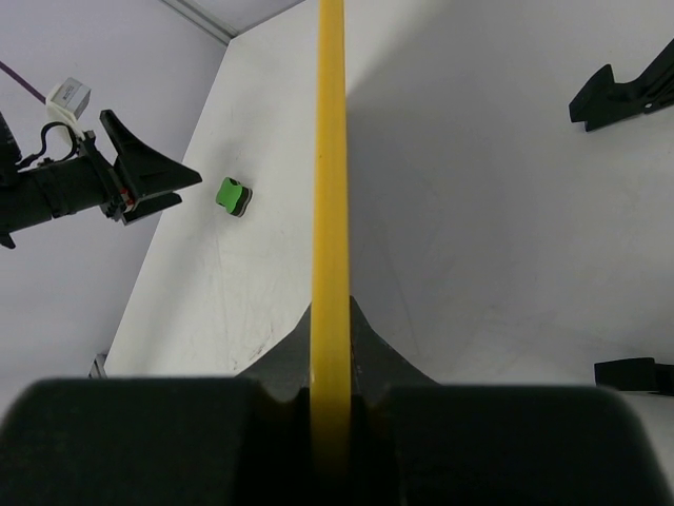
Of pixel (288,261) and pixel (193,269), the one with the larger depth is pixel (193,269).
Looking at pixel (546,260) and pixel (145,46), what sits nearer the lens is pixel (546,260).
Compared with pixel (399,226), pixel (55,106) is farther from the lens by 11 cm.
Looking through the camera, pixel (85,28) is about 73 cm away.
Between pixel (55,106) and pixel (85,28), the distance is 40 cm.
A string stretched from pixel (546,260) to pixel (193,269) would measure 51 cm.
